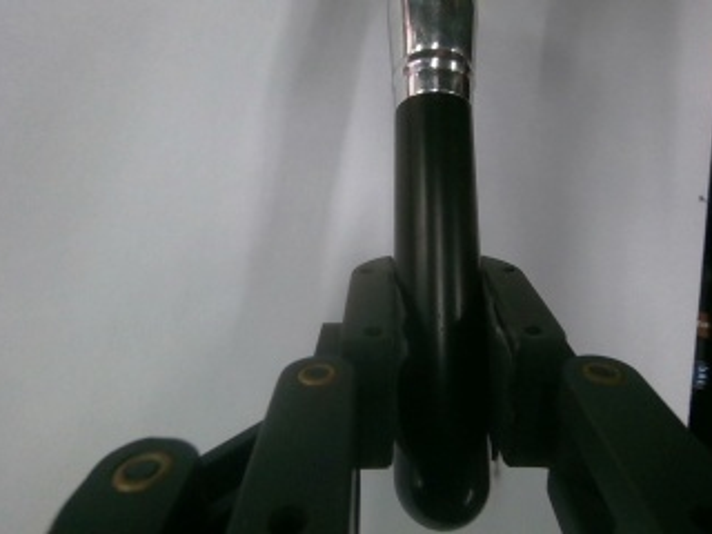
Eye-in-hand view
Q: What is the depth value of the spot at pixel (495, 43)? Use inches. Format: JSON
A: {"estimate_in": 6.4}
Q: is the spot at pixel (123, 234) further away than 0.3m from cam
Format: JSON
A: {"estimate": false}
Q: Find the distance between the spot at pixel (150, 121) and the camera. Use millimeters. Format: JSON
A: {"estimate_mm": 139}
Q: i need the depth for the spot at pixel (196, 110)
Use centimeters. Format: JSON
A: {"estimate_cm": 14.1}
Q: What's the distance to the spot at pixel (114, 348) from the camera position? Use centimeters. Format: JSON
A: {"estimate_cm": 12.4}
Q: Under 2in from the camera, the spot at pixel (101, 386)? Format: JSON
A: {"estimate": false}
